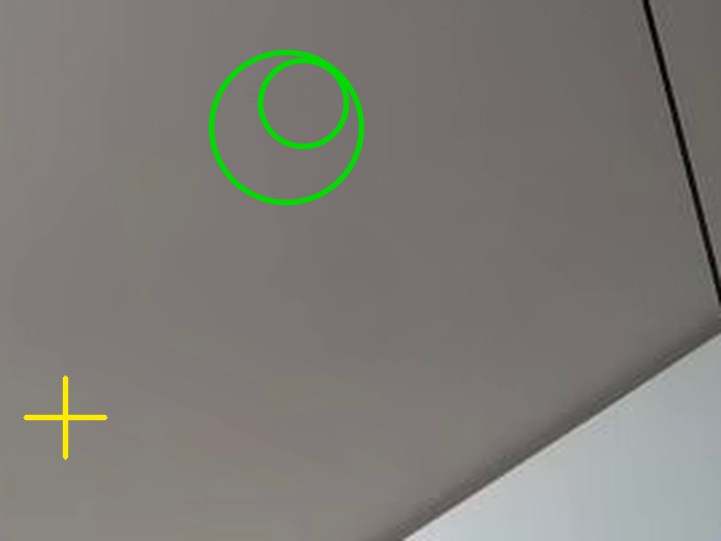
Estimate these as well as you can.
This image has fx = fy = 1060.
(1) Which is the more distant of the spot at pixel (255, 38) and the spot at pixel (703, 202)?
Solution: spot at pixel (703, 202)
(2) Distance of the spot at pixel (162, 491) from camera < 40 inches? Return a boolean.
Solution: true
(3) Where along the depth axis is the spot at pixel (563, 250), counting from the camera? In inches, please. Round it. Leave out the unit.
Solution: 22
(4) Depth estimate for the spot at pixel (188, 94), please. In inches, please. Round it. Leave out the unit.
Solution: 17
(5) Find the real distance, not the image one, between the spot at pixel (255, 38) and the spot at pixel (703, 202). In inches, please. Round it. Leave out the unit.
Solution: 11
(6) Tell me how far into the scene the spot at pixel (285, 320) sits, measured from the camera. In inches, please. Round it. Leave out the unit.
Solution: 19
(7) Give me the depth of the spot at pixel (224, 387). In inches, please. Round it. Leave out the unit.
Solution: 19
